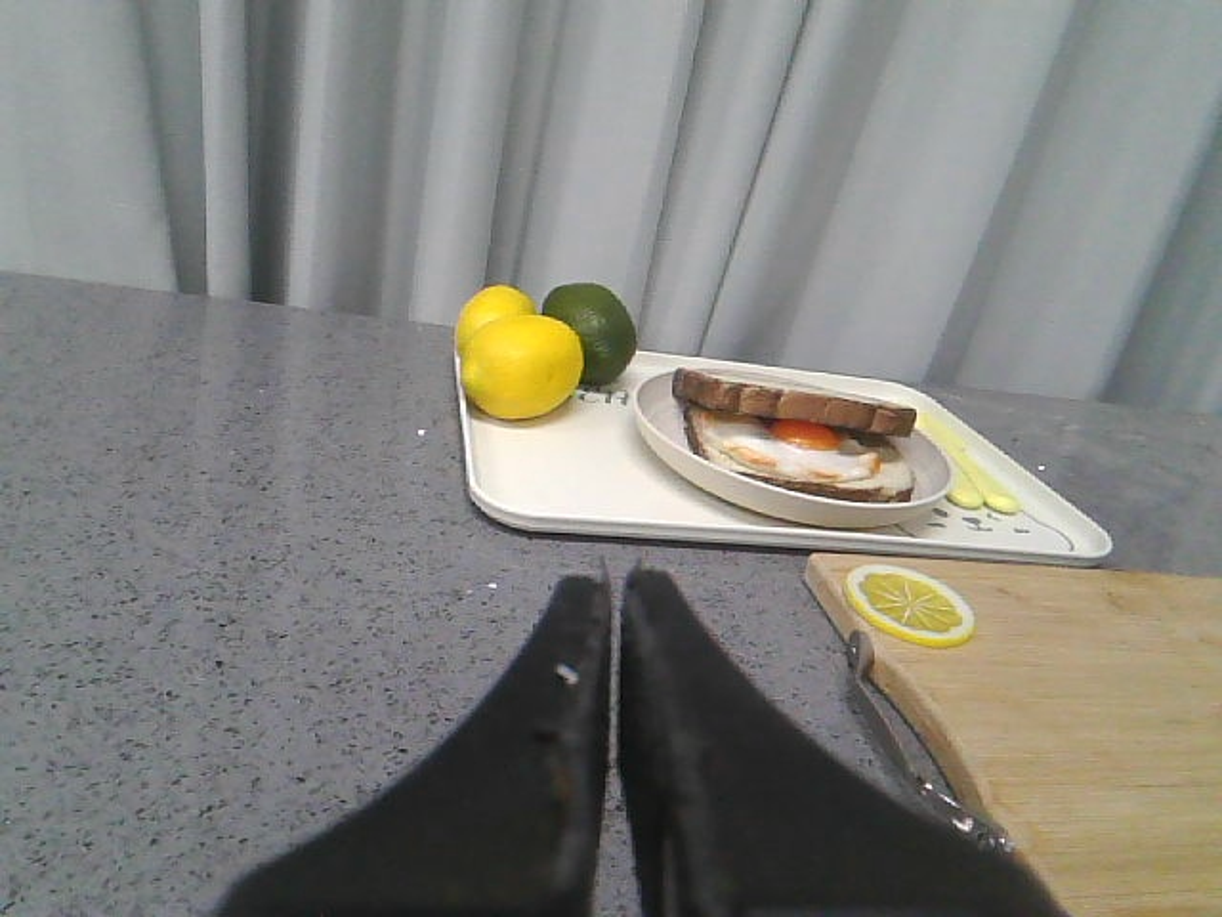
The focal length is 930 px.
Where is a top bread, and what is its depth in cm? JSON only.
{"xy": [850, 411], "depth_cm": 56.0}
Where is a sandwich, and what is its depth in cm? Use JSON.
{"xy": [808, 440], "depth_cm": 56.0}
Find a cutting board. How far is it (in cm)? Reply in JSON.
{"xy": [1072, 721], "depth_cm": 37.7}
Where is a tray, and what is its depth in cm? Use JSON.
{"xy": [566, 472], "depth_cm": 53.0}
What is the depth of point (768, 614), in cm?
43.7
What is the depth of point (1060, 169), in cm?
81.5
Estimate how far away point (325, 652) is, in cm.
35.3
